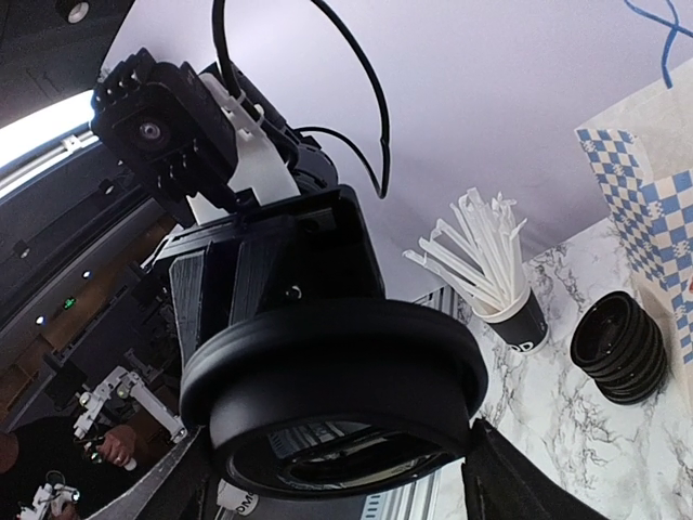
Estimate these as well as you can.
1. Based on this photo, what's the distance between the spot at (64, 378) and the spot at (161, 342), in centimeters?
approx. 101.2 centimetres
2. I'd like the distance from the camera to the spot at (123, 213). I need it in centimeters.
approx. 427.4 centimetres
3. The spot at (534, 51) is how far from the camera, in centimeters?
approx. 47.8 centimetres
4. Distance of the spot at (64, 378) from the lens, in centimeters?
approx. 247.1 centimetres
5. depth from camera for the spot at (282, 457)
I need it in centimeters.
approx. 10.5 centimetres
6. does the spot at (562, 109) exceed 21 centimetres in distance from the camera
Write 1 for yes and 0 for no.
1
7. If I'm looking through this camera, how far away is the spot at (161, 342), in centimeters?
approx. 320.7 centimetres
8. i need the depth for the spot at (289, 87)
I need it in centimeters.
approx. 64.9 centimetres
